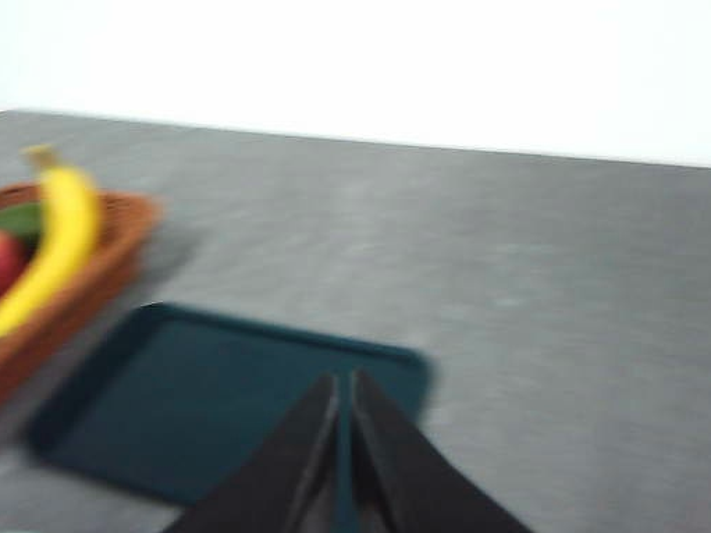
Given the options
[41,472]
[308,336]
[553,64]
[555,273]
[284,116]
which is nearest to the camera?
[41,472]

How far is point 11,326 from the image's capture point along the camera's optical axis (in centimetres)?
47.0

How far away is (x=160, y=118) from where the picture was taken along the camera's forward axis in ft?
2.860

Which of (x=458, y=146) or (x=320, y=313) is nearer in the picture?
(x=320, y=313)

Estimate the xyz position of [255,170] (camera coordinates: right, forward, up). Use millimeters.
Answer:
(-121, 749, 116)

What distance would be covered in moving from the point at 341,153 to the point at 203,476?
1.508 ft

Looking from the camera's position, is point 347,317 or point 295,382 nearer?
point 295,382

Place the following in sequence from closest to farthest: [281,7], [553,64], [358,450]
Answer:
[358,450] < [553,64] < [281,7]

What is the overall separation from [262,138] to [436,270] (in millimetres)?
356

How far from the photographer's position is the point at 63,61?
34.13 inches

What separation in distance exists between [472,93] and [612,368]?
37.0cm

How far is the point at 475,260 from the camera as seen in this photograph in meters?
0.582

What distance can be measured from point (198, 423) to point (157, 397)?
4.4cm

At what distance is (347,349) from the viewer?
0.493 m

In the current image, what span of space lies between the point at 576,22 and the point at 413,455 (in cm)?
65.0

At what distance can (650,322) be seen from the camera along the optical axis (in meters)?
0.504

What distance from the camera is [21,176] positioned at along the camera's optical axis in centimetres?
77.3

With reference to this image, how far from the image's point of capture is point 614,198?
65.1 centimetres

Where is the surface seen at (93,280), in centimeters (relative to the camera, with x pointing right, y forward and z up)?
(-21.5, 51.3, -1.1)

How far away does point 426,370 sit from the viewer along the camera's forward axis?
466 mm

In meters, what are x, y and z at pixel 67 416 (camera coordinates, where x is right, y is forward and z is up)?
(-0.208, 0.456, -0.109)

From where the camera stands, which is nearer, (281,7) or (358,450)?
(358,450)

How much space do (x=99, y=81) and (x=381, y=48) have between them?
0.420 m
